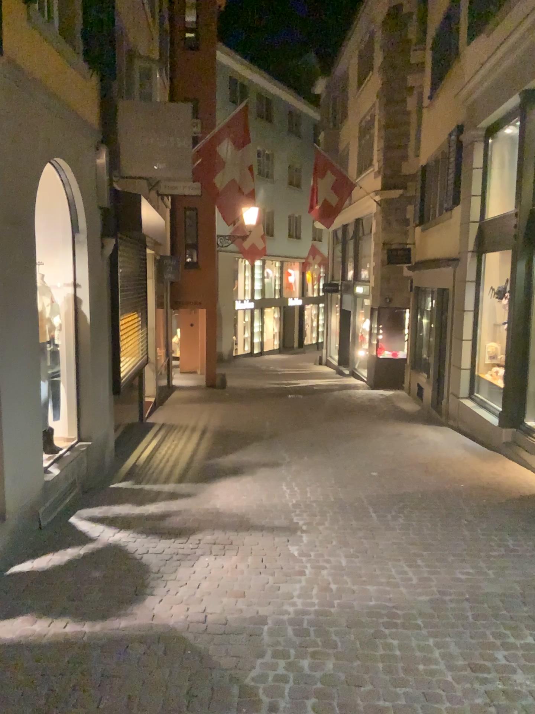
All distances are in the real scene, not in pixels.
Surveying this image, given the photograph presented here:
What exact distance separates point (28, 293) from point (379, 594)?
307cm

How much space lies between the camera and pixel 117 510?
491cm

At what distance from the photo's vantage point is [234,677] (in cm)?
267

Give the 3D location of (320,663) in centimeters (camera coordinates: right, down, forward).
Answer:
(25, 148, 280)

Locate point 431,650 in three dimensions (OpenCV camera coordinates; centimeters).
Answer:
(83, 150, 296)

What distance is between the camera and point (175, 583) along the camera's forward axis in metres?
3.62

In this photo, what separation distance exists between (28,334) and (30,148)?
1351 millimetres

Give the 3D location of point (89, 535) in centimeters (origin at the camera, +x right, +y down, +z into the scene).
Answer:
(-130, 137, 437)

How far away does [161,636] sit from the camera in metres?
3.00

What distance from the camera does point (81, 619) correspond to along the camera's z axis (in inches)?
124

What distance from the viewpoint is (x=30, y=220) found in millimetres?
4168

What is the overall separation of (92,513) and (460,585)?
2.85 meters

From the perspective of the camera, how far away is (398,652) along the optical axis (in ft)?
9.61

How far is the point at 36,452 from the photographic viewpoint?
4.30m

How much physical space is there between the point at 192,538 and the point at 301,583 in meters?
1.03

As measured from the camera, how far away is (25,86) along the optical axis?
428cm
